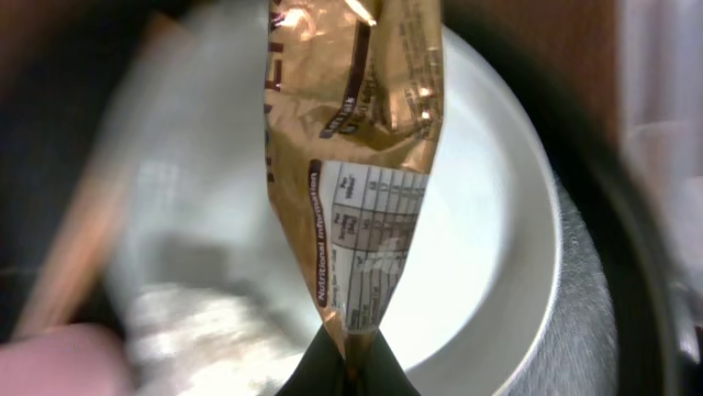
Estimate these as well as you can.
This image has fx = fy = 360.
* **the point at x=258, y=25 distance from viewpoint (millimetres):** 144
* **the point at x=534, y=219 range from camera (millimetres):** 125
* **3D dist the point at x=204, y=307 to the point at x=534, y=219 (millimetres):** 155
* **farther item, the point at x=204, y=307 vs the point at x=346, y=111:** point at x=204, y=307
